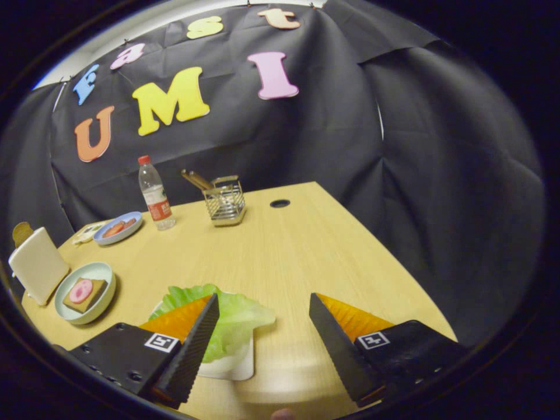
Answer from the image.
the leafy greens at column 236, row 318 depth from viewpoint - 17 cm
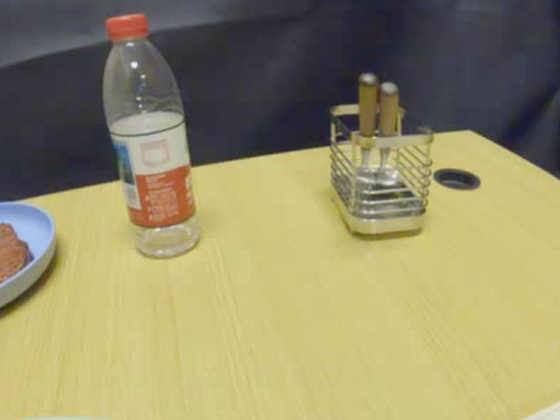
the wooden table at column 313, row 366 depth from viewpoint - 29 cm
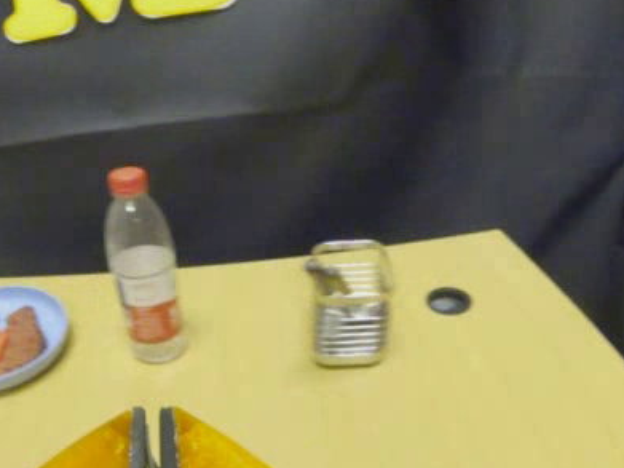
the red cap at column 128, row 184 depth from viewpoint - 44 cm
